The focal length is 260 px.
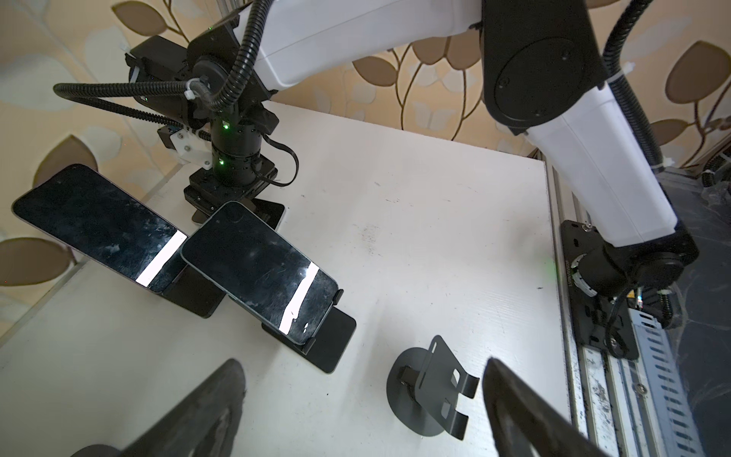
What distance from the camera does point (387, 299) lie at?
0.371 m

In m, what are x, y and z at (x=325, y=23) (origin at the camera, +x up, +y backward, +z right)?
(0.140, -0.186, -0.029)

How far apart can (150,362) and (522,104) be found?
476 millimetres

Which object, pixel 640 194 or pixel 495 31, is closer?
pixel 495 31

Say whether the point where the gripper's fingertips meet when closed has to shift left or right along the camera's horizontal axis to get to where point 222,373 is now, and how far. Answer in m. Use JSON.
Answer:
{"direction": "left", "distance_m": 0.046}

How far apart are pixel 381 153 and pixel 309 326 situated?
38.0 cm

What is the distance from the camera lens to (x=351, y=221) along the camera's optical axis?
44.4 cm

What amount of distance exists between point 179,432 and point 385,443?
0.292 m

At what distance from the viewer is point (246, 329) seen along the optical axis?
0.347 metres

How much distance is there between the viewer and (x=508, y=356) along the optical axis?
33.3 centimetres

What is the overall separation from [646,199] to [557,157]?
98mm

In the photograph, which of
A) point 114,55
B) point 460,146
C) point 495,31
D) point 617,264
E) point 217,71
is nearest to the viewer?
point 495,31

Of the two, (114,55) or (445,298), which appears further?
(114,55)

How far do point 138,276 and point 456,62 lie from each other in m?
0.618

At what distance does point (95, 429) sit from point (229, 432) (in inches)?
14.29

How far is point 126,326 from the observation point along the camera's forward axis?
13.70 inches

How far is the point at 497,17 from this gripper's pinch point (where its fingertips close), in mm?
189

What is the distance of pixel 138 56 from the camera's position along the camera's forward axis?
243 mm

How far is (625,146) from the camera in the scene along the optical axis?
0.667ft

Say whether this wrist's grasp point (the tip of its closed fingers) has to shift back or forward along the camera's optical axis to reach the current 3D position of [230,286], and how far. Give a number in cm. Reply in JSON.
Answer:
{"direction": "forward", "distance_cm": 14.5}

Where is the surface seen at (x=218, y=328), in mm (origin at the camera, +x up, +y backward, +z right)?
(-129, -348, -201)

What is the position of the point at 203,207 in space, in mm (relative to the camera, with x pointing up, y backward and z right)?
(26, -349, -221)

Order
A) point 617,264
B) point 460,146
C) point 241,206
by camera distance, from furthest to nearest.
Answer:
point 460,146 → point 617,264 → point 241,206

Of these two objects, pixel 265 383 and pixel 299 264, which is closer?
pixel 299 264

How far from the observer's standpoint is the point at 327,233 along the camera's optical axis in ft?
1.414

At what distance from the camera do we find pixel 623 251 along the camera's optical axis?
30.0 centimetres

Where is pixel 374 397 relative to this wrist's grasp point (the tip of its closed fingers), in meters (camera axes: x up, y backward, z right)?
(-0.140, -0.213, 0.012)
